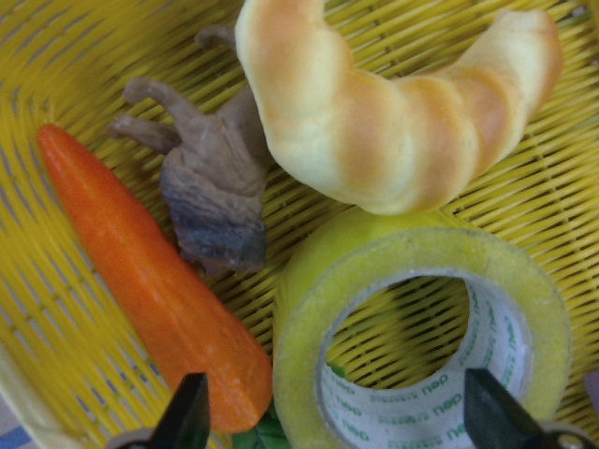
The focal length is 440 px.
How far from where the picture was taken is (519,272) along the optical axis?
0.152 m

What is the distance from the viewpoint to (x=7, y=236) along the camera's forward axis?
0.155 meters

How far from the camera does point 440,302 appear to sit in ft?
0.684

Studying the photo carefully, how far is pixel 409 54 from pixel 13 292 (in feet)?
0.575

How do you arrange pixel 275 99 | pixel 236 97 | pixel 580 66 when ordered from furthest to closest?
pixel 580 66 > pixel 236 97 > pixel 275 99

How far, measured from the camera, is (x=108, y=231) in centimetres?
16.8

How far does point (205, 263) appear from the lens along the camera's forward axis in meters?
0.175

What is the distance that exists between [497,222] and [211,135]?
5.27 inches

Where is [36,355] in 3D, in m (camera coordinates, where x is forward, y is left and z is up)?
(0.151, 0.092, -0.046)

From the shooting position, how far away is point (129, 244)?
169 mm

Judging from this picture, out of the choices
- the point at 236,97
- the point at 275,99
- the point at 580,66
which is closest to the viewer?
the point at 275,99

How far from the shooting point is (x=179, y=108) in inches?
5.92

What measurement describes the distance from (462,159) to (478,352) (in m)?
0.096

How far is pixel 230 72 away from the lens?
178 mm

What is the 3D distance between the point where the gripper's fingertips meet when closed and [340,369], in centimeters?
5.3

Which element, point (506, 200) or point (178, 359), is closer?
point (178, 359)

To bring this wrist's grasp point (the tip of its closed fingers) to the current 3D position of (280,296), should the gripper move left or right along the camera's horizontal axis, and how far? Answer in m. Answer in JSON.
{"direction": "left", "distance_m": 0.021}

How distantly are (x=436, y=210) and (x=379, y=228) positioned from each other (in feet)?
0.089

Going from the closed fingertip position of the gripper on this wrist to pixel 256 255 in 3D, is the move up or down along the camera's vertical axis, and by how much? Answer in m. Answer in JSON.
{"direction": "up", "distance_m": 0.045}

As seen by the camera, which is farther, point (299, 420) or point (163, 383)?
point (163, 383)

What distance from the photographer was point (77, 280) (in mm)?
172

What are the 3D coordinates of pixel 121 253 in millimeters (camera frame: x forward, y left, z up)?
(169, 70, -11)

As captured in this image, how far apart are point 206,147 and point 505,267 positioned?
0.112 metres

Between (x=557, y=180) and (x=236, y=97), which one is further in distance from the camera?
(x=557, y=180)

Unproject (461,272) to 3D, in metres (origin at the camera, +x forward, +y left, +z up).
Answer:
(0.151, -0.056, -0.017)

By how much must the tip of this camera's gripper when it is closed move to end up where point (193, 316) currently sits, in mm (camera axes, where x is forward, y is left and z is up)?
(12, 55, 21)

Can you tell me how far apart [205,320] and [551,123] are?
0.558ft
